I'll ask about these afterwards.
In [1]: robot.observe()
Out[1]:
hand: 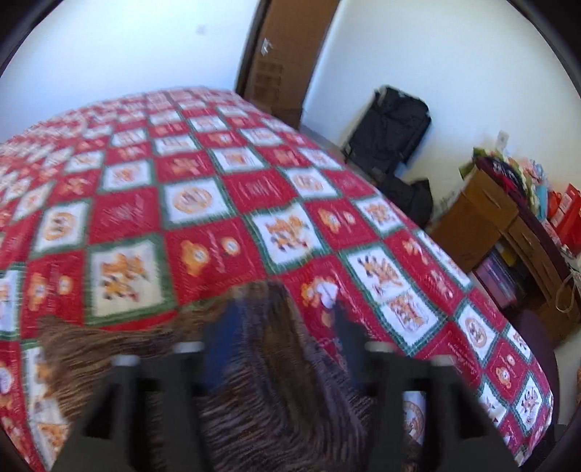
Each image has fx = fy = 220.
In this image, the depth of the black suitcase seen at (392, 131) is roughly 1418 millimeters.
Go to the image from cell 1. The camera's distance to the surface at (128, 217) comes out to 223 millimeters.
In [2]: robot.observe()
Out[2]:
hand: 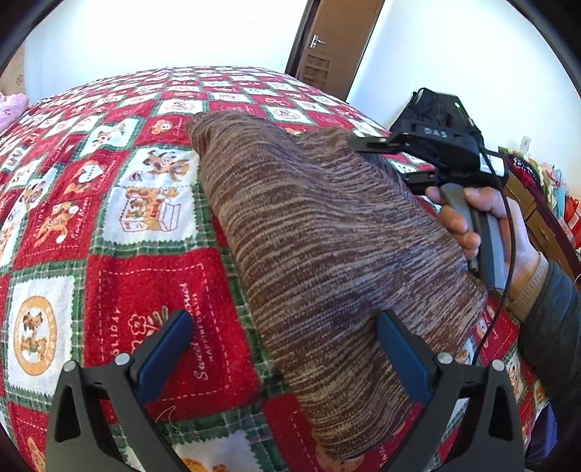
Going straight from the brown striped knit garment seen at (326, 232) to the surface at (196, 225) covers 89 millimeters.
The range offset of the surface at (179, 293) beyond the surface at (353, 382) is 29 millimeters.
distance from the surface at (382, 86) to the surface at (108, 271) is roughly 2669 millimeters
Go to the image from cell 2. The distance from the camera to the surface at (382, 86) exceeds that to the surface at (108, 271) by 1642 millimeters.
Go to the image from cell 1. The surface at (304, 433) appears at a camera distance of 123 millimeters.
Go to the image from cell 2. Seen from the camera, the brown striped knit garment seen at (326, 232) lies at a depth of 116 millimeters.
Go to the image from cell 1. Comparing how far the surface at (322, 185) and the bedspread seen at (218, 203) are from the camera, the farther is the surface at (322, 185).
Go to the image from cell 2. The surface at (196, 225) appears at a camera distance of 146 millimeters.
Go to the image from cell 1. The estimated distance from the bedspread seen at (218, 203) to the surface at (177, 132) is 282 millimeters.
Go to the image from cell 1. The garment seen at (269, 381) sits 146 millimeters from the camera.
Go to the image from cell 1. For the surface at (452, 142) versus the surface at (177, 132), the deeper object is the surface at (452, 142).
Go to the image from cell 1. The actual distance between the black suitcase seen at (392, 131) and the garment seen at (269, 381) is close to 1842 millimeters.
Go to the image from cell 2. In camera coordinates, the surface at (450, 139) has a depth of 136 millimeters.
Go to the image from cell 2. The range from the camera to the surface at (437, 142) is 143 millimeters.
